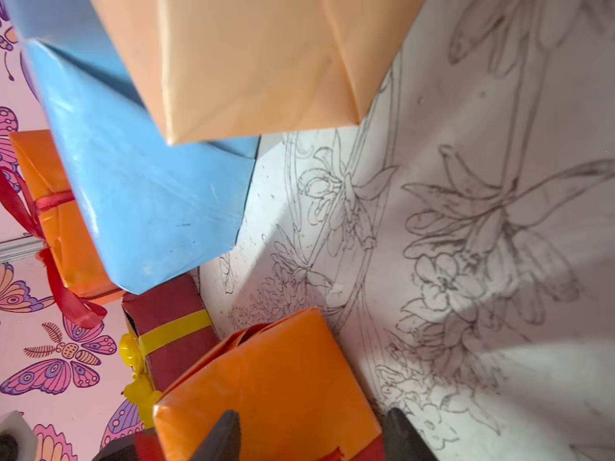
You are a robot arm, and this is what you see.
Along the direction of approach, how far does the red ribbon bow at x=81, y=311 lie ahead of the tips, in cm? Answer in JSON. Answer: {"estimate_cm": 17.8}
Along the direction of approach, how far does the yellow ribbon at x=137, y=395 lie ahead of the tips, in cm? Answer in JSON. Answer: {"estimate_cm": 16.0}
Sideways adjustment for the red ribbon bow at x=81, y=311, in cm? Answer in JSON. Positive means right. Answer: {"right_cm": -23.0}
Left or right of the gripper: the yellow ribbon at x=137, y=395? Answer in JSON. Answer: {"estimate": "left"}
